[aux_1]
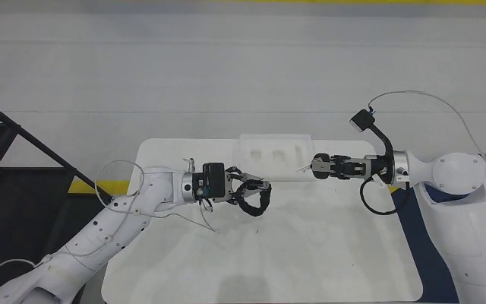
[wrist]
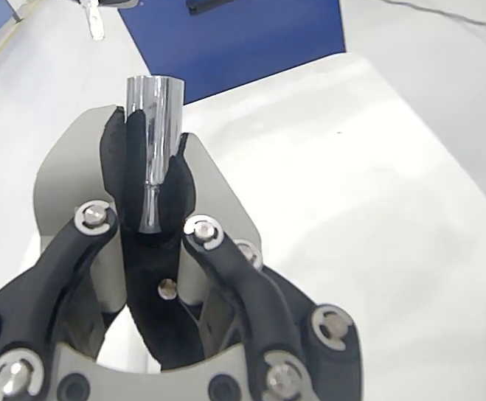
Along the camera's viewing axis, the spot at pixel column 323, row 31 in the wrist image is 28.2 inches out.
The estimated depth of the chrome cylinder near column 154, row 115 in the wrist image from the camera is 4.4 inches.
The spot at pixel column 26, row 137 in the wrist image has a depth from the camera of 79.9 inches.
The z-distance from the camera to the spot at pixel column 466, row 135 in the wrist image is 50.1 inches.
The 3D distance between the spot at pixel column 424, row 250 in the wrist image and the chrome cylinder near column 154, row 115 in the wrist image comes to 15.2 inches.
